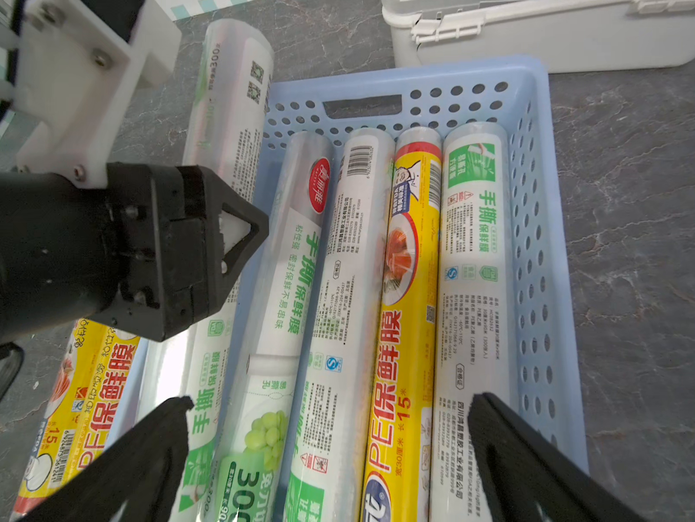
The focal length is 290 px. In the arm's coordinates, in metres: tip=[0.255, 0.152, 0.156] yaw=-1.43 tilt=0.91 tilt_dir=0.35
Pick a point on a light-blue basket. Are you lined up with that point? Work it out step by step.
Light-blue basket: at (536, 234)
Spot straight below the gripper: (373, 406)
Error right in the image ≈ 0.106 m
Error up in the image ≈ 0.088 m
Image right, in the arm's axes = (cos(yaw), sin(yaw)) = (cos(-1.43), sin(-1.43)) = (0.140, -0.990)
Image up, in the arm's axes = (-sin(yaw), cos(yaw)) = (0.990, 0.140)
Move = error right × image right + error up × image up = 0.106 × (0.140, -0.990) + 0.088 × (0.990, 0.140) = (0.102, -0.093) m
Target = tip + move = (0.255, 0.152) + (0.102, -0.093) = (0.357, 0.059) m
Length of the move = √(0.102² + (-0.093)²) = 0.138 m
Lined up (within 0.02 m)? 0.138 ≥ 0.02, so no
